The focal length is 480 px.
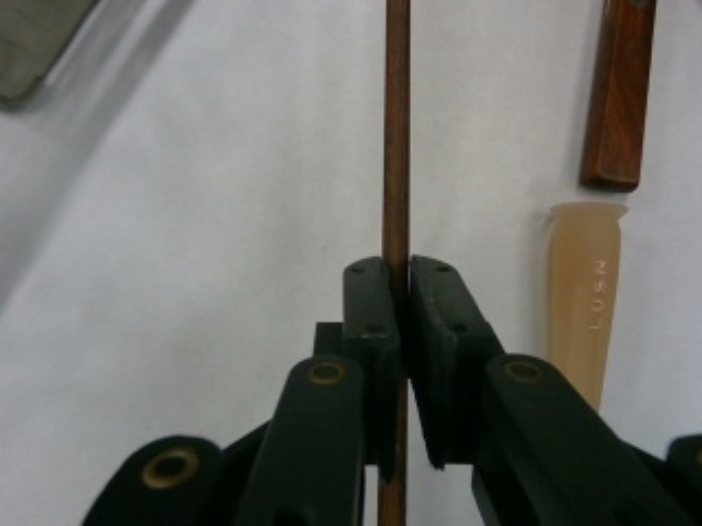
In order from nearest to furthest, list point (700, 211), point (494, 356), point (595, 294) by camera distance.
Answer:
point (494, 356), point (595, 294), point (700, 211)

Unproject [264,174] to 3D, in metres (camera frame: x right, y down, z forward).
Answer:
(-0.027, -0.028, 0.148)

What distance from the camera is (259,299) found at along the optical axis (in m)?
0.144

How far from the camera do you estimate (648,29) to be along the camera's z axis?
147mm

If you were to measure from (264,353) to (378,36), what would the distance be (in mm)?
107

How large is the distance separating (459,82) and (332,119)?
0.043m

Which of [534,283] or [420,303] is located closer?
[420,303]

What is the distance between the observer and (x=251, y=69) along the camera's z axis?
151mm

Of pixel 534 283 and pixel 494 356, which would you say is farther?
pixel 534 283

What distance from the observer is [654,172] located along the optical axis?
152 millimetres

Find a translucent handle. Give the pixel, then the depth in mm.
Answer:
[586,305], 133 mm

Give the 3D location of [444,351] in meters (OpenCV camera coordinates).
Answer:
(0.015, 0.014, 0.074)

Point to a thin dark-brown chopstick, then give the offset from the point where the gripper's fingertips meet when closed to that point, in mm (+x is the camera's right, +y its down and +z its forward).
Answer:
(395, 132), offset (-2, -33, -20)

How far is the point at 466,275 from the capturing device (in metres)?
0.147

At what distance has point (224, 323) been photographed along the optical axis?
0.143 metres

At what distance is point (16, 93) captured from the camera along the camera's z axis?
0.463 ft

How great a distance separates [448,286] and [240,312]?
0.076 meters

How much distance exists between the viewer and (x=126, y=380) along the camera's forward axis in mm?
140
